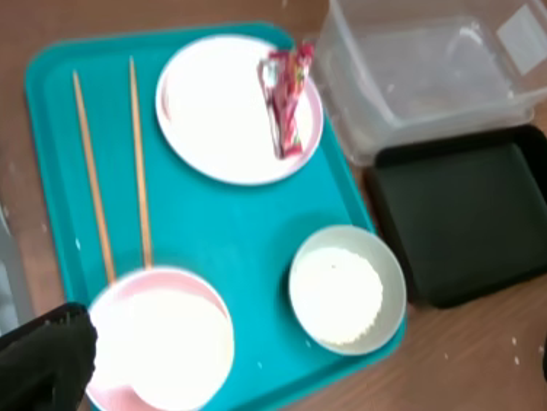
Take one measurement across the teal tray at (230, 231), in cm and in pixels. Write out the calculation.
Actual size ≈ 30.3 cm
Edge pixels: (58, 260), (349, 172)
Size in the image = √((349 − 58)² + (260 − 172)²) = 304 px
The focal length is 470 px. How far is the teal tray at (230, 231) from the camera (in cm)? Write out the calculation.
Depth = focal length × actual size ÷ size in the image = 470 × 30.3 ÷ 304 = 46.8 cm
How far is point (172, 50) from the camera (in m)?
0.55
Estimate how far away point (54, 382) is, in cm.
8.2
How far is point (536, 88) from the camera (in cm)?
67.8
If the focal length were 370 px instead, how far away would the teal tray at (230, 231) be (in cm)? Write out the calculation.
Depth = focal length × actual size ÷ size in the image = 370 × 30.3 ÷ 304 = 36.9 cm
